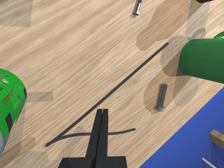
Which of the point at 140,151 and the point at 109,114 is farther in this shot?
the point at 140,151

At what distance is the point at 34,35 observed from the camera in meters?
0.17

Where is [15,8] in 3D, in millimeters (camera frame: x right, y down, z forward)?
(-117, -92, 159)

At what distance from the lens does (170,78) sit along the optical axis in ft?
0.98

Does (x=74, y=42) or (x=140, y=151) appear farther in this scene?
(x=140, y=151)

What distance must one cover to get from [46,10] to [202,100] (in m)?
0.42

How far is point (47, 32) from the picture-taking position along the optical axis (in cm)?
17.9

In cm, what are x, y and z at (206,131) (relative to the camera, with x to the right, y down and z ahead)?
(162.1, 81.2, 225.7)

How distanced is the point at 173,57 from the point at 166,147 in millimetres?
2024

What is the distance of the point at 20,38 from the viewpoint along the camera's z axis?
6.63 inches

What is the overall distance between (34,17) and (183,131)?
230.1 cm

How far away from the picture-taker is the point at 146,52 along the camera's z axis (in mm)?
252

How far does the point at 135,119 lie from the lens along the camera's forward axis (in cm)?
28.8

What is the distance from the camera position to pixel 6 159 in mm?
202

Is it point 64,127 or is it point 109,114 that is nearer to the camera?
point 64,127

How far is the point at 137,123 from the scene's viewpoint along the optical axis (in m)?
0.29

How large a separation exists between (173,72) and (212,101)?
2315 mm
